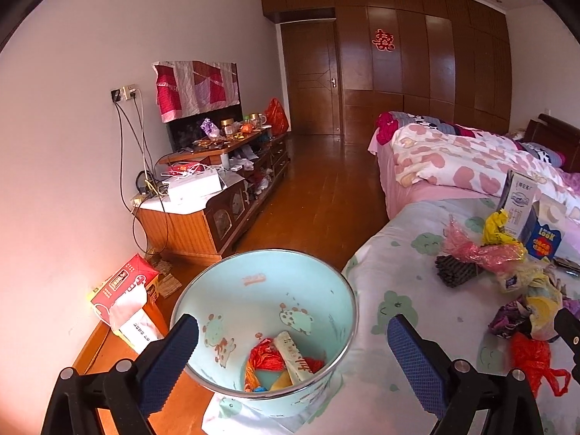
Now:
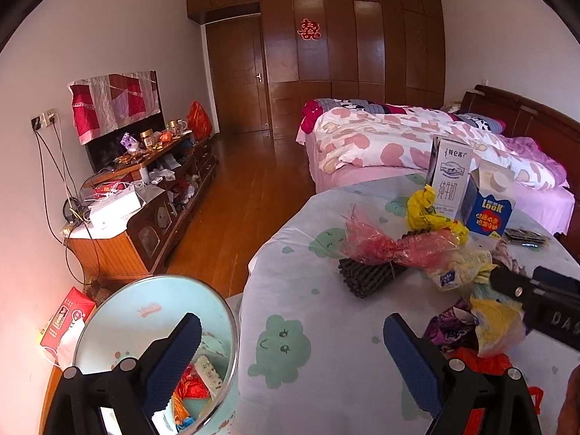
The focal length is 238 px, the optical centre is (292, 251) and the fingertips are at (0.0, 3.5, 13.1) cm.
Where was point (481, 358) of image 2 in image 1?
[532, 338]
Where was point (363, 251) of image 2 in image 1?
[458, 251]
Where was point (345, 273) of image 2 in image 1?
[440, 267]
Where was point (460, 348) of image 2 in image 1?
[516, 333]
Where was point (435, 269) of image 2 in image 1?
[503, 273]
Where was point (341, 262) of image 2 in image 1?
[439, 258]
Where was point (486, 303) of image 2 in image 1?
[538, 298]
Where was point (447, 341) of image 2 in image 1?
[508, 327]
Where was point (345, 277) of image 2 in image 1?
[440, 270]
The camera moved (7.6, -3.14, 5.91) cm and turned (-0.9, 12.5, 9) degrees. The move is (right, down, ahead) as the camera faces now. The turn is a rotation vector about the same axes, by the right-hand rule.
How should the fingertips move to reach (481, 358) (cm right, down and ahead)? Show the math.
Match in image 1: (532, 338)
Lens distortion: too large to triangulate
Depth ~ 12.3 cm
Right of the camera ~ 14.4 cm
Down from the camera ~ 8.2 cm
From the fingertips = (right, down, depth) - fingertips = (14.4, 8.2, 12.3) - (0.0, 3.5, 13.1) = (14.4, 4.7, -0.8) cm
Between the fingers? no
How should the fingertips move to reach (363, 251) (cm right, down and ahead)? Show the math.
Match in image 1: (458, 251)
Lens distortion: too large to triangulate
Depth ~ 21.1 cm
Right of the camera ~ 6.5 cm
Down from the camera ~ 0.0 cm
From the fingertips = (right, down, depth) - fingertips = (6.5, 0.0, 21.1) - (0.0, 3.5, 13.1) = (6.5, -3.5, 8.0) cm
Between the fingers? no
